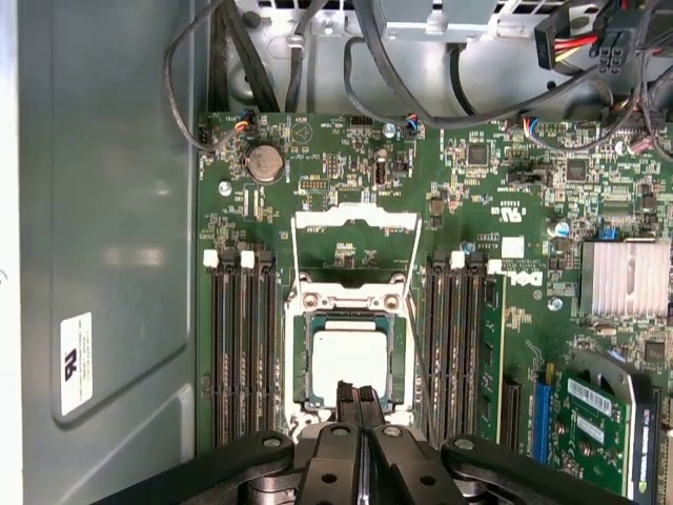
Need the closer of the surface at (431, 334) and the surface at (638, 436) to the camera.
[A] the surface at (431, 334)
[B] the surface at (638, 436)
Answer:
[B]
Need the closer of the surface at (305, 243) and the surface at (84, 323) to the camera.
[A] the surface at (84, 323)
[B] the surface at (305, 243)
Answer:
[A]
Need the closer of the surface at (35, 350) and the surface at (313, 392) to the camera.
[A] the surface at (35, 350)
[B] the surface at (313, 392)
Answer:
[A]
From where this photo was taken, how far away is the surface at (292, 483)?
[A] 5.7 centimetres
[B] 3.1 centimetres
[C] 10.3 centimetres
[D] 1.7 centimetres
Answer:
[C]
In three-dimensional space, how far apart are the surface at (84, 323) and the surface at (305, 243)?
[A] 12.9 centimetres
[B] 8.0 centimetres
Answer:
[A]
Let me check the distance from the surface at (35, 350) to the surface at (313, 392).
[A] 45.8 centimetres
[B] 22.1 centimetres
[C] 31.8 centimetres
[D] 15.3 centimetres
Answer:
[D]
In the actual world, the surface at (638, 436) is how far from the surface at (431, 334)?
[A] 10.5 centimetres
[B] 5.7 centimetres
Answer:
[A]
